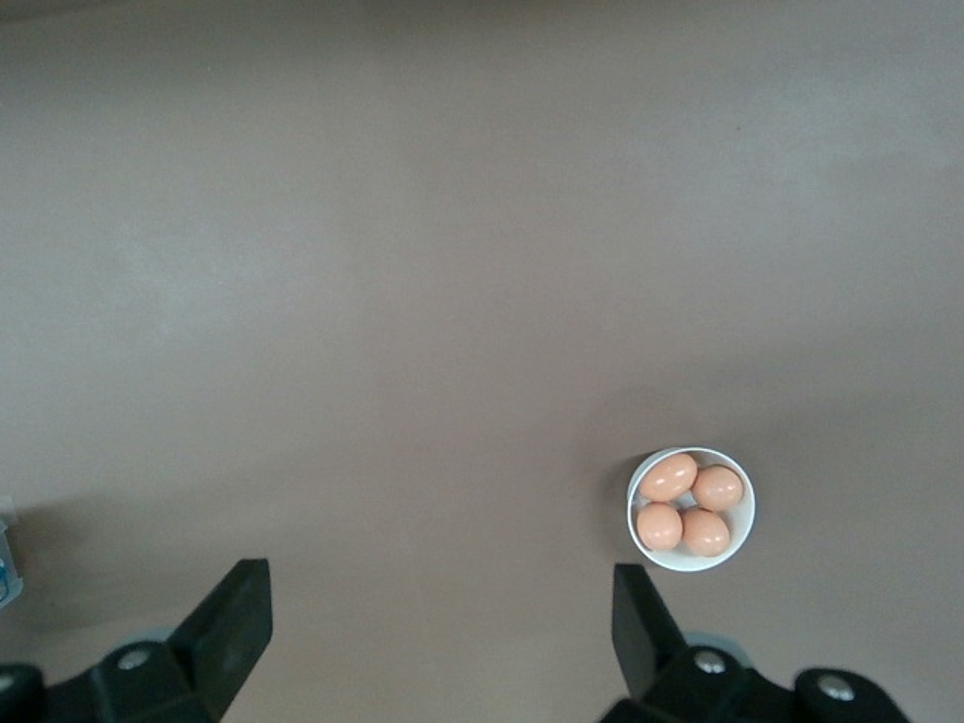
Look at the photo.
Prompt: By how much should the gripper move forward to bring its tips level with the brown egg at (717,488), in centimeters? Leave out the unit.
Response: 35.6

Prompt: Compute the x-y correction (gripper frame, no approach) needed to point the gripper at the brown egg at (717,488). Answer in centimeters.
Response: 22.7 to the right and 9.7 down

